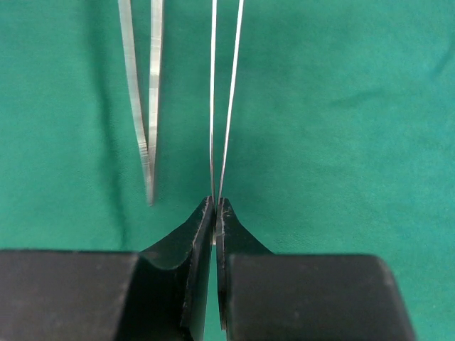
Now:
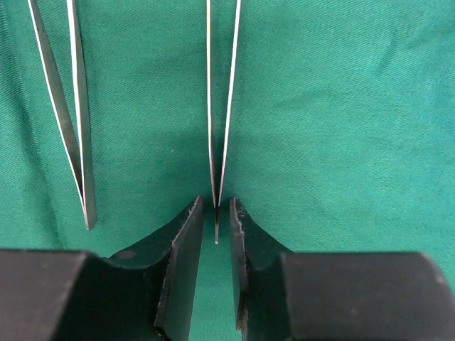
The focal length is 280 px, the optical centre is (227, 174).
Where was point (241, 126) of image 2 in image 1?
[296, 121]
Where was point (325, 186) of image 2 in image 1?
[369, 180]
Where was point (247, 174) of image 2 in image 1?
[297, 165]
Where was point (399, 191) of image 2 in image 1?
[442, 190]
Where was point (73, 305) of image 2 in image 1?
on the gripper
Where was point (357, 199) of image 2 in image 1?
[400, 194]
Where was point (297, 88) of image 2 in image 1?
[352, 88]
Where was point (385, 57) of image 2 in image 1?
[441, 61]
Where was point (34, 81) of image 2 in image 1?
[118, 73]
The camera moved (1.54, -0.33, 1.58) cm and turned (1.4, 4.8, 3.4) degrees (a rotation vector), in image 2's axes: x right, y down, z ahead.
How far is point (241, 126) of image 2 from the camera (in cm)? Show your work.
In image 1: (296, 121)
Lens distortion: small
Without the rotation = (296, 121) rotated by (-1.4, -4.8, -3.4) degrees = (268, 126)
Parallax in x = 268 − 241 = 27 px
Pixels from centre = 268 − 227 = 41 px
Depth = (focal length × move right − pixels from centre × move ahead) / parallax = (280 × 1.54 − 41 × 1.58) / 27 = (431.2 − 64.78) / 27 = 366.42 / 27 = 13.6 cm
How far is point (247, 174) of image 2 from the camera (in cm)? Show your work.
In image 1: (297, 165)
Lens distortion: small
Without the rotation = (297, 165) rotated by (-1.4, -4.8, -3.4) degrees = (272, 169)
Parallax in x = 272 − 247 = 25 px
Pixels from centre = 272 − 227 = 45 px
Depth = (focal length × move right − pixels from centre × move ahead) / parallax = (280 × 1.54 − 45 × 1.58) / 25 = (431.2 − 71.1) / 25 = 360.1 / 25 = 14.4 cm
